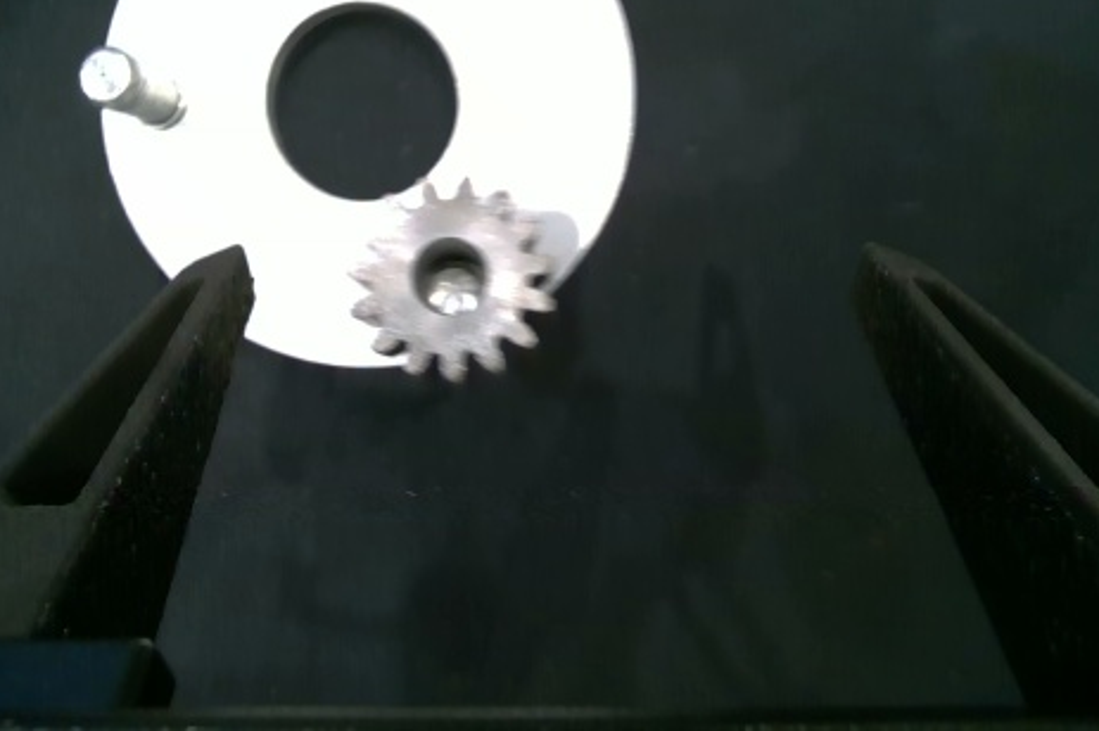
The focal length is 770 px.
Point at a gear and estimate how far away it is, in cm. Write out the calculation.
Location: (452, 276)
Endpoints: (405, 367), (512, 207)
Span in the image = sqrt((512 - 405)^2 + (367 - 207)^2) = 192 px
Physical span ≈ 4.3 cm
Depth = focal length * physical span / span in the image = 770 * 4.3 / 192 = 17.2 cm
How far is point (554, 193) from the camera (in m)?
0.20
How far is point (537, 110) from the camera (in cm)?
19.7
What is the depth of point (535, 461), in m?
0.21
